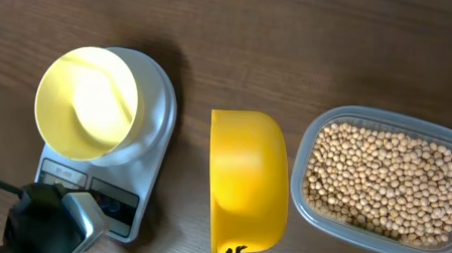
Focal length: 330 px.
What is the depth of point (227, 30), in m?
0.396
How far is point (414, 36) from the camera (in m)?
0.352
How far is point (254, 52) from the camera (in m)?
0.388
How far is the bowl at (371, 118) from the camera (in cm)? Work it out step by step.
Actual size ~ 12.2 cm
Opposite edges: (373, 250), (413, 117)
Apparent size = sqrt((413 - 373)**2 + (250 - 117)**2) = 139 px
Distance from the camera = focal length * actual size / apparent size = 330 * 12.2 / 139 = 29.0 cm
